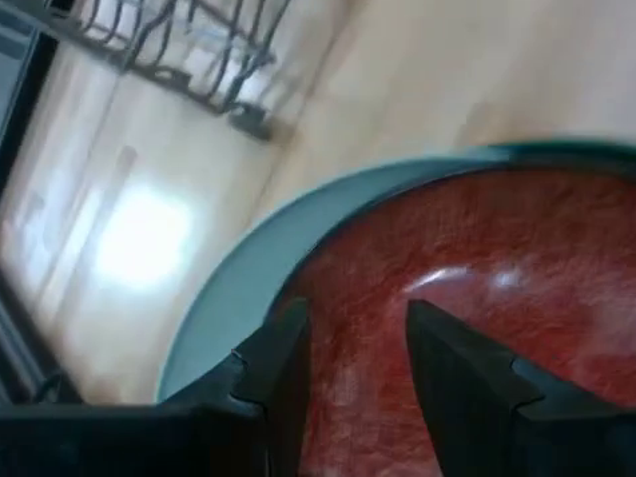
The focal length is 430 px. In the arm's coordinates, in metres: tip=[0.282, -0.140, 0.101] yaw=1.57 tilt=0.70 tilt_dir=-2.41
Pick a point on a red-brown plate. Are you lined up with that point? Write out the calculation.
Red-brown plate: at (557, 290)
Going straight down, the gripper lands at: (459, 312)
Offset right in the picture ≈ 0.044 m
Offset up in the picture ≈ 0.008 m
Picture right, in the arm's axes = (cos(yaw), sin(yaw)) = (cos(1.57), sin(1.57)) = (0.001, 1.000)
Picture up, in the arm's axes = (-sin(yaw), cos(yaw)) = (-1.000, 0.001)
Move = offset right × picture right + offset up × picture up = 0.044 × (0.001, 1.000) + 0.008 × (-1.000, 0.001) = (-0.008, 0.044) m
Target = tip + move = (0.282, -0.140) + (-0.008, 0.044) = (0.274, -0.096) m
Length of the move = √((-0.008)² + 0.044²) = 0.045 m
Lined up (within 0.02 m)? 0.045 ≥ 0.02, so no
